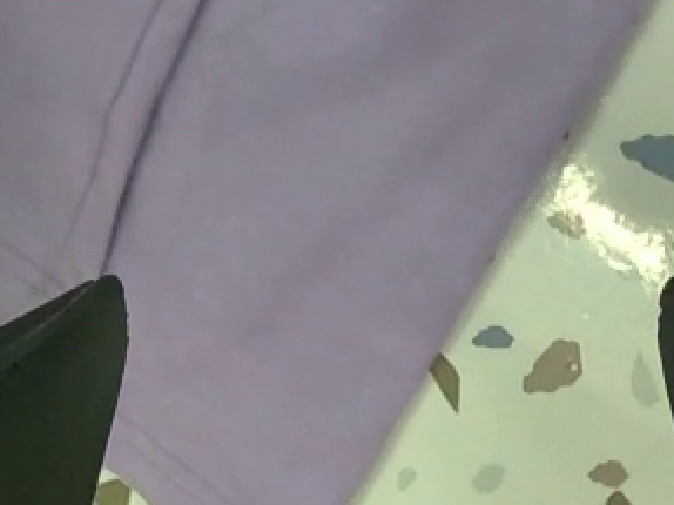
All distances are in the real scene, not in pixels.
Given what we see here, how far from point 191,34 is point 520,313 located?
0.414 ft

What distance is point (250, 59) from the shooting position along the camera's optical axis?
269 millimetres

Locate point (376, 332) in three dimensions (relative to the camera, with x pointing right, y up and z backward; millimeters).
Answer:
(12, -23, -276)

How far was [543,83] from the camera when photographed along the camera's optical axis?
0.774ft

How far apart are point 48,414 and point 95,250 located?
0.196 meters

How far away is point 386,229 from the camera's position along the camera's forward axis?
26.6cm

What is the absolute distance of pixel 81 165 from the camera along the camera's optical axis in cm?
30.4

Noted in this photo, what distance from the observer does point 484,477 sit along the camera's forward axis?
0.901ft

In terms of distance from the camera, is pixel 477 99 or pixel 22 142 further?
pixel 22 142

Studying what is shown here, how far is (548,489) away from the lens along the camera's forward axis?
10.51 inches

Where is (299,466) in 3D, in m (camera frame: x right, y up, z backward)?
(-0.012, -0.068, -0.300)

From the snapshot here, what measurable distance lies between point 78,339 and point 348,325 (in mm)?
154

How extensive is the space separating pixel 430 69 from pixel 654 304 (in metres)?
0.086

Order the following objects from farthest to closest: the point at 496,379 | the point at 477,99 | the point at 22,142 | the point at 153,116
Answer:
the point at 22,142 → the point at 153,116 → the point at 496,379 → the point at 477,99

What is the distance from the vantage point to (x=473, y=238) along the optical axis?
25.6 centimetres

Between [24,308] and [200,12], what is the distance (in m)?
0.127

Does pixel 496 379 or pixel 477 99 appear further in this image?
pixel 496 379

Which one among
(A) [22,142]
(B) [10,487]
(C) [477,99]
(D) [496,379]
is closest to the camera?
(B) [10,487]

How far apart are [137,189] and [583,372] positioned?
148 mm

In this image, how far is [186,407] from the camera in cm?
31.2

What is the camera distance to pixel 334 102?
10.30 inches

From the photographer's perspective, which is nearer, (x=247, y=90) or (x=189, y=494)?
(x=247, y=90)

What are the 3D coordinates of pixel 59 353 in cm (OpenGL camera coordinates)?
(-3.6, -1.3, -12.4)
